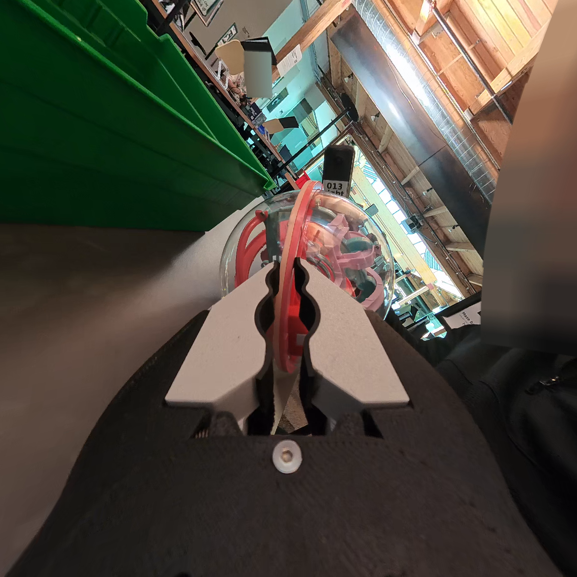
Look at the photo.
Query: Could you estimate how far the spot at (455,79) is from the camera?
Result: I'd estimate 332 cm.
Query: Checking: how far is the spot at (341,339) from my camera right now?
Result: Depth: 8 cm.
Query: What's the camera's distance to the spot at (506,466)?
Result: It's 19 cm away.
Query: the depth at the spot at (207,186)?
Result: 19 cm, roughly.
Query: The spot at (116,305) is how far from the spot at (506,466)?
Result: 31 cm
